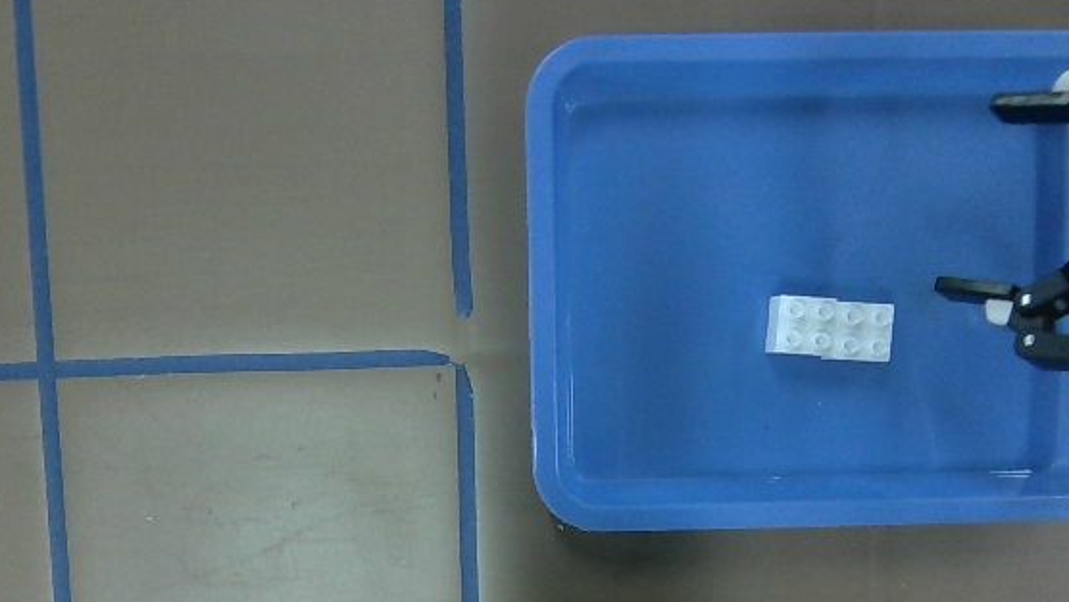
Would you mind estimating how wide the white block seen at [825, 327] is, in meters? about 0.033 meters
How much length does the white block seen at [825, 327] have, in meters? about 0.068 meters
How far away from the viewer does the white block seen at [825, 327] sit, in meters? about 0.495 meters
